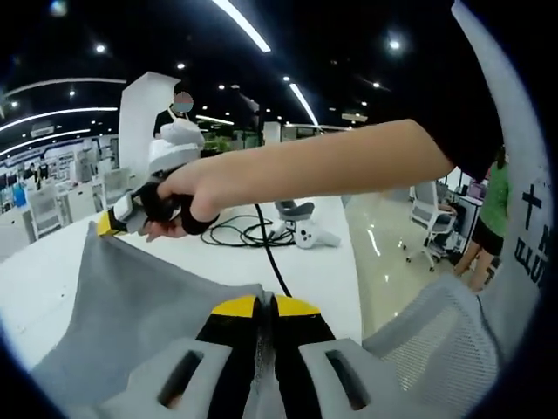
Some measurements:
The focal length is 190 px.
The surface at column 160, row 199 is how far from the camera? 185 mm.
The surface at column 304, row 176 — depth? 152 mm.
Say which is more distant from the camera: the surface at column 417, row 233 or the surface at column 319, row 199. The surface at column 417, row 233.
So how far away from us is the surface at column 272, row 216 in this picture? 772 mm.
How distant is the surface at column 319, row 199 from the surface at column 304, row 176? 1002 mm.
Along the viewing direction, how far away is the surface at column 194, row 181? 165 mm.
Report the depth value at the surface at column 232, row 69. 2961 mm.
Checking: how far is the surface at column 160, row 199 from the surface at column 417, row 233? 3473 mm.
